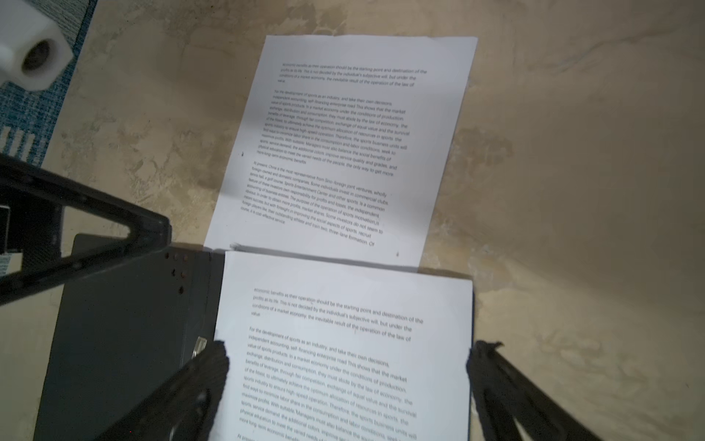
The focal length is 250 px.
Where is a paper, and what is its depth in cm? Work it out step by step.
Position in the image: (336, 164)
Endpoints: (311, 255), (369, 36)
Apparent size = √((369 - 311)² + (255 - 36)²) = 227 px
Real size ≈ 19.5 cm
Depth = focal length × real size / apparent size = 250 × 19.5 / 227 = 21.5 cm
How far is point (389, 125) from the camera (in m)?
0.210
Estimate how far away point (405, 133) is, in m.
0.205
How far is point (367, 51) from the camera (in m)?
0.227
